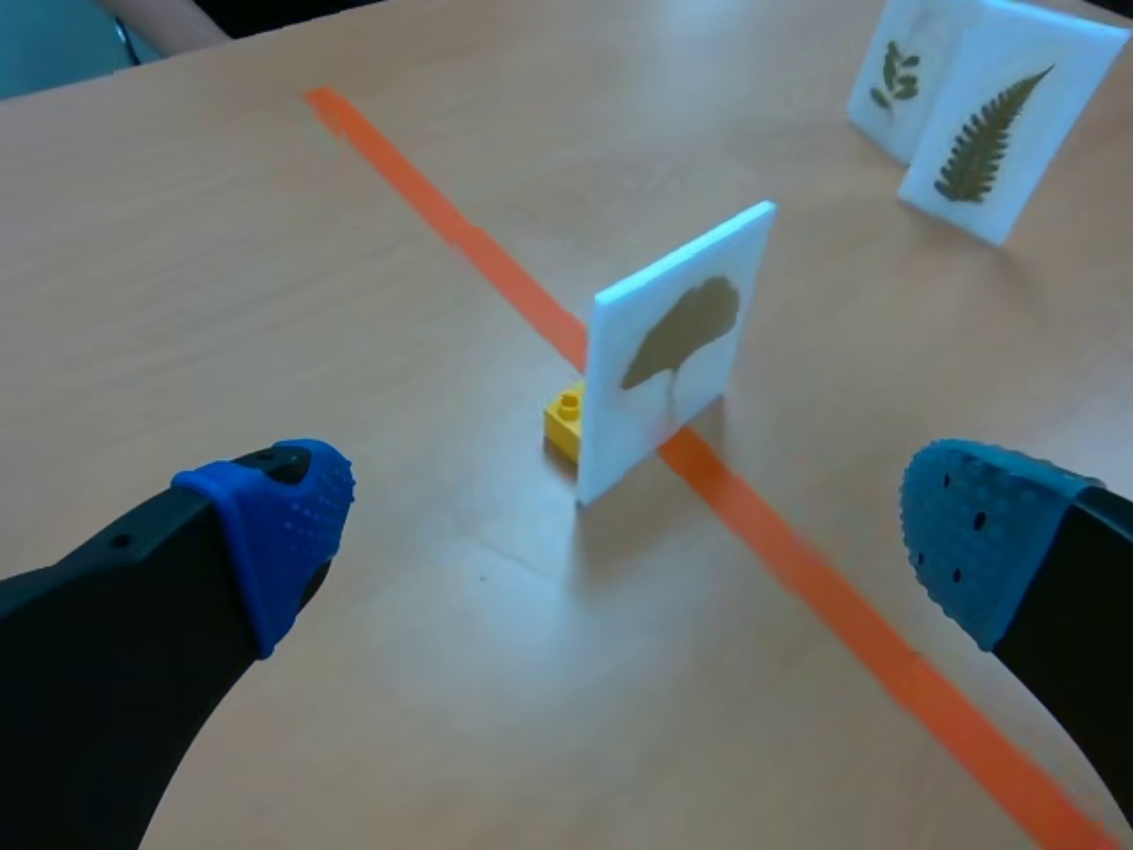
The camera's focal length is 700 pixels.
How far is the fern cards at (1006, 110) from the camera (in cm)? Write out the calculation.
Real size ≈ 6.3 cm
Opposite edges: (949, 76), (1060, 143)
Apparent size = √((1060 - 949)² + (143 - 76)²) = 130 px
Depth = focal length × real size / apparent size = 700 × 6.3 / 130 = 33.9 cm
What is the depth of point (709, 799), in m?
0.217
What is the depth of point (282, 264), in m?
0.351
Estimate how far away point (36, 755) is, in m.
0.061
